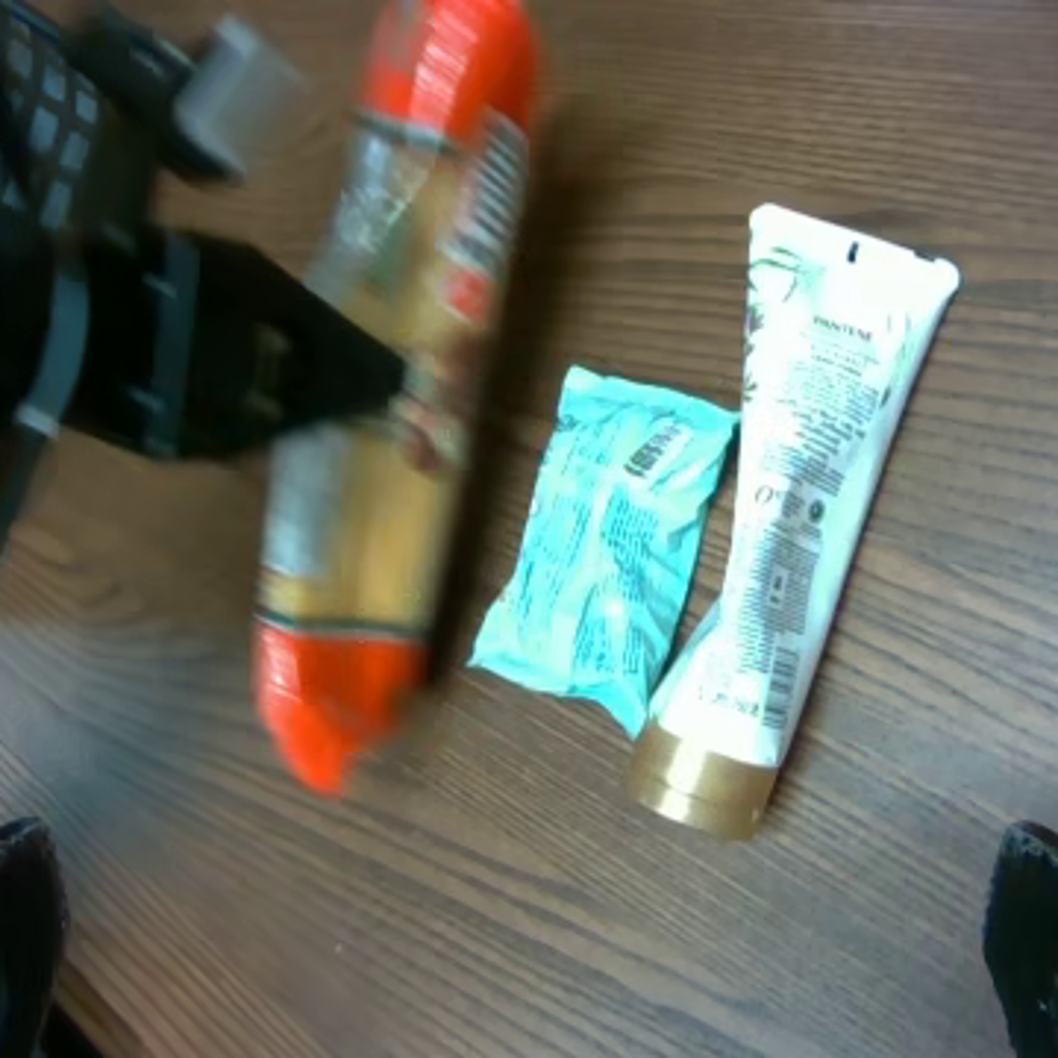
1. Guess the length of the teal packet. Report lengths in inches. No need to be exact. Just the number.
5
2. Let's figure out how wide the gold cap is. Report lengths in inches. No need to be exact. Just the number.
1
3. Estimate how far from the lens the white tube is. Report lengths in inches. No need to be exact. Just the number.
12
4. Which is nearer to us in this shot, the gold cap or the teal packet?
gold cap
